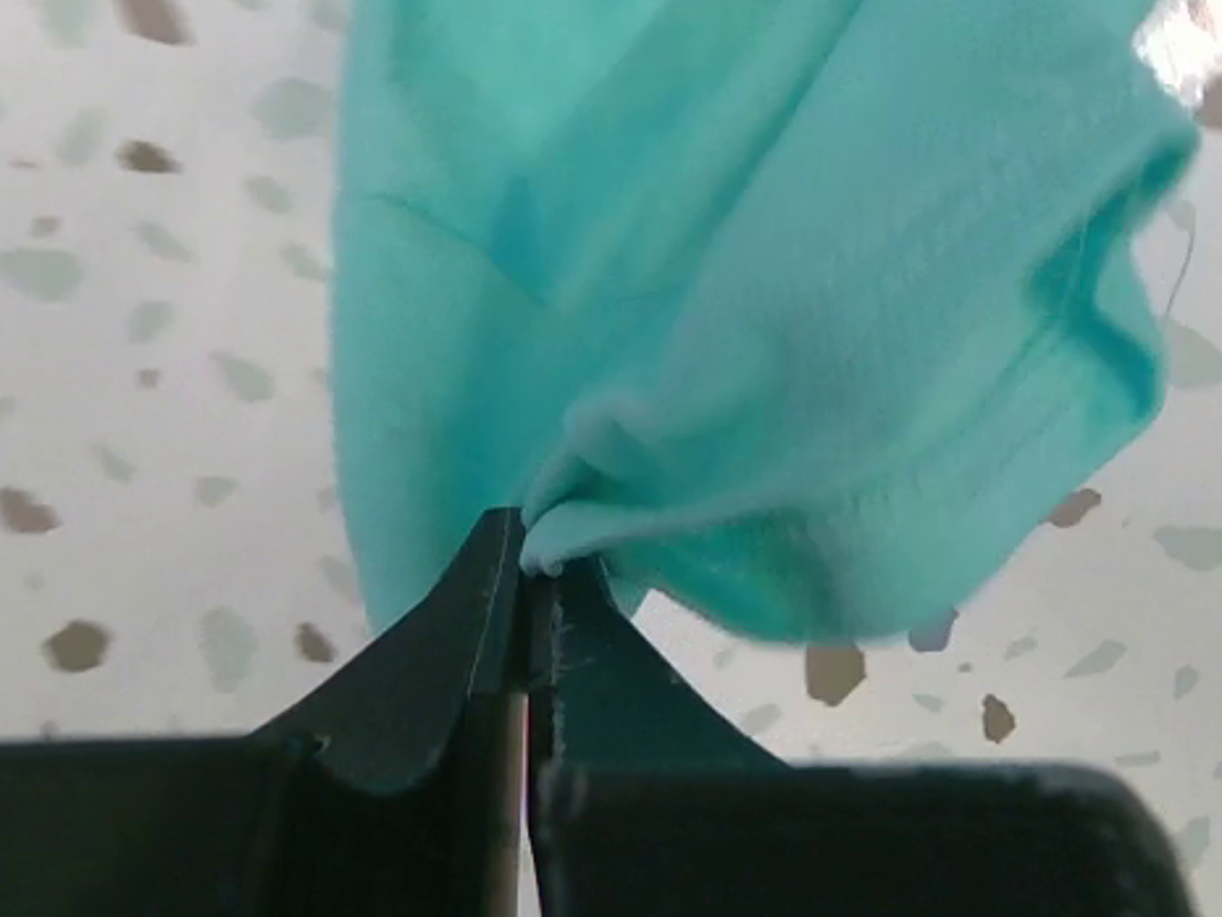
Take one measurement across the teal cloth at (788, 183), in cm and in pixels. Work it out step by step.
Physical size: about 17.6 cm
Endpoints: (342, 183), (1173, 183)
Size in pixels = 1173 - 342 = 831 px
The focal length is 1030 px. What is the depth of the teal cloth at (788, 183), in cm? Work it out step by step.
Distance = focal length * physical size / size in pixels = 1030 * 17.6 / 831 = 21.8 cm
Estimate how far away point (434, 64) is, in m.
0.21
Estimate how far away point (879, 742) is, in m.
0.26
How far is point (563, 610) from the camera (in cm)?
10.3
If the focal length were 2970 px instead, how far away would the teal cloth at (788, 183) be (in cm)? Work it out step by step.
Distance = focal length * physical size / size in pixels = 2970 * 17.6 / 831 = 62.9 cm
